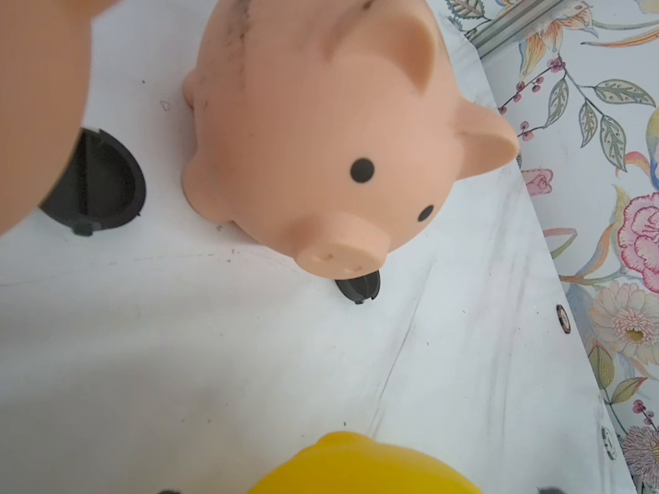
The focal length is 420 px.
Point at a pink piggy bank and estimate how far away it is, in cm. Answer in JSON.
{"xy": [343, 132], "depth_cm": 12.2}
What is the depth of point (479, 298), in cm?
37.2
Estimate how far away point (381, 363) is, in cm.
23.1
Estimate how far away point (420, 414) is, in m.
0.246
